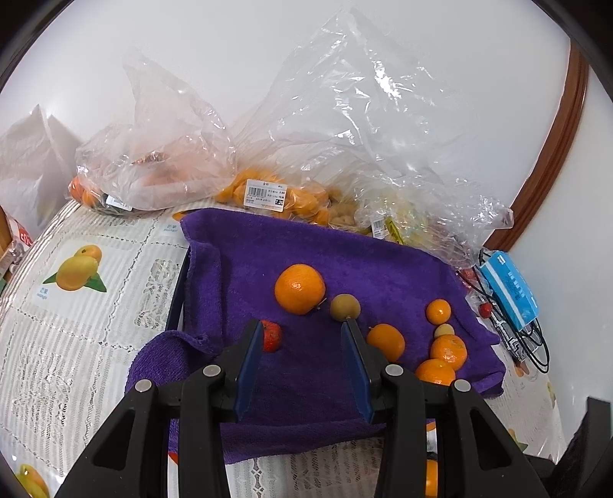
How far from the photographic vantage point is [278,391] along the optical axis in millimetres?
151

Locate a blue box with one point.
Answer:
(508, 289)

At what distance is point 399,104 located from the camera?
0.21 meters

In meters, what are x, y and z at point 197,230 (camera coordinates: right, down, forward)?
(-0.096, -0.033, 0.198)

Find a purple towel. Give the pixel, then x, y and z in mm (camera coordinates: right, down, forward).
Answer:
(383, 264), at (107, -1, 296)

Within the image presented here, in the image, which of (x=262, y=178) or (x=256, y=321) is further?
(x=262, y=178)

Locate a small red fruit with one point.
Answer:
[271,336]

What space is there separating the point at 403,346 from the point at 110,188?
34.3 centimetres

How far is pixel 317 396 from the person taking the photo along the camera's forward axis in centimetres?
15.6

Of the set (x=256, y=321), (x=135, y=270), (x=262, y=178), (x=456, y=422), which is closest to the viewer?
(x=456, y=422)

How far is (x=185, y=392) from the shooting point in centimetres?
6.2

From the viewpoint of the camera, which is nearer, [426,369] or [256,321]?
[256,321]

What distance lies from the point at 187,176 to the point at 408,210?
0.876ft

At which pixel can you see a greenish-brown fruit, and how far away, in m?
[345,307], 0.202 m

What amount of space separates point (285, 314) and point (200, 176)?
14.7 centimetres

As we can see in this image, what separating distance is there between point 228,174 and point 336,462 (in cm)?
24.8

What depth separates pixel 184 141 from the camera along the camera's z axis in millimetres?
169

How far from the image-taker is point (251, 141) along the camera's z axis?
18.2 cm

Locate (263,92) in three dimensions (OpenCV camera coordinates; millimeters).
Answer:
(-59, -261, 282)

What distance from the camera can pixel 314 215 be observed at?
311 millimetres

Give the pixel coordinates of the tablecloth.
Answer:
(77, 307)

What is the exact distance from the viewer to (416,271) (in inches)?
12.08
